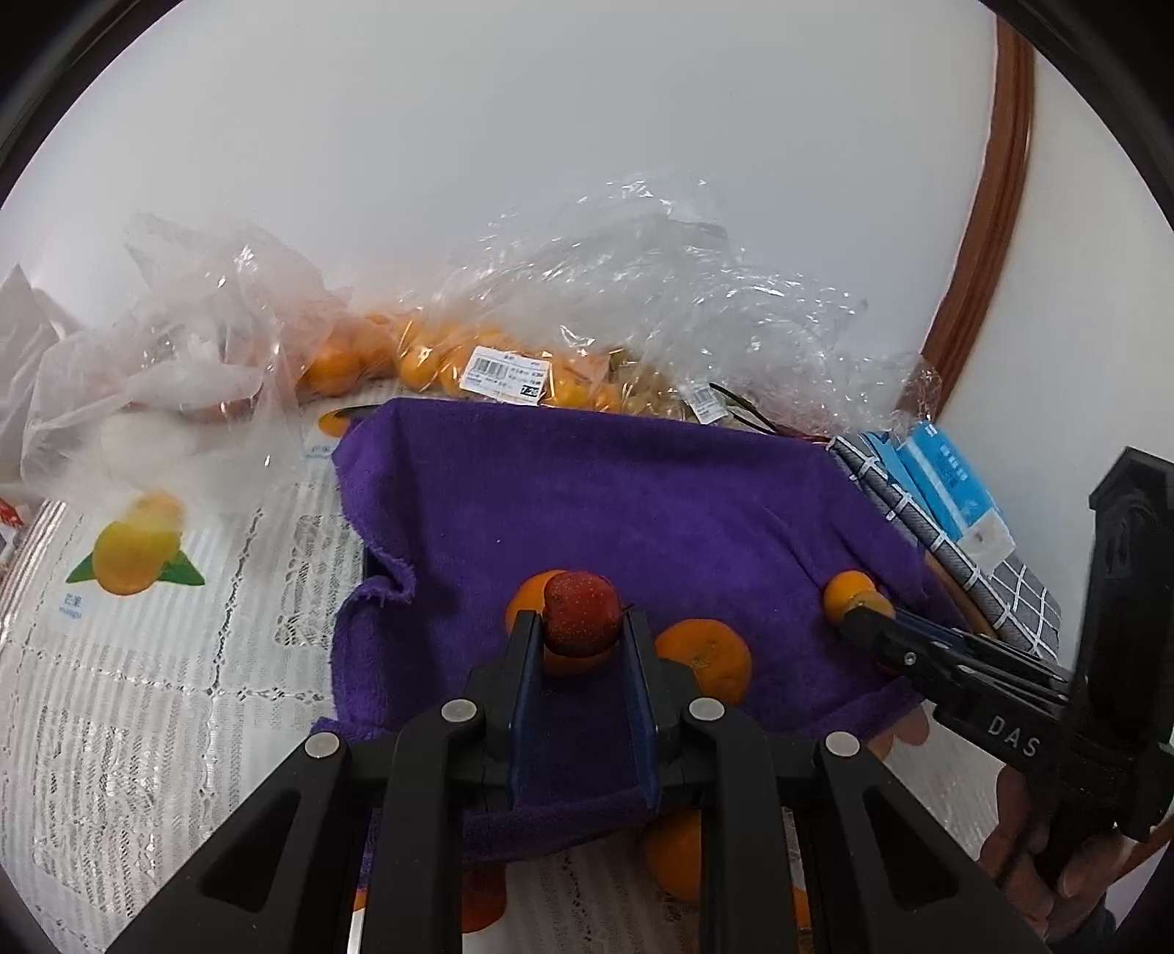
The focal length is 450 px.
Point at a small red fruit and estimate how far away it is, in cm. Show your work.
Pixel: (580, 614)
Endpoints: (582, 572), (582, 657)
Size in pixels = 657 - 572 = 85 px
Actual size ≈ 2.3 cm
Depth = focal length × actual size / size in pixels = 450 × 2.3 / 85 = 12.2 cm
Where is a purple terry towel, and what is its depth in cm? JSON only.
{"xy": [470, 498], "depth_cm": 22.4}
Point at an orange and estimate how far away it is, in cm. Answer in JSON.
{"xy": [706, 647], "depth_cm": 15.4}
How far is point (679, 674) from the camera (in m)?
0.092
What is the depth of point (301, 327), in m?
0.220
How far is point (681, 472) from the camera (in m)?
0.296
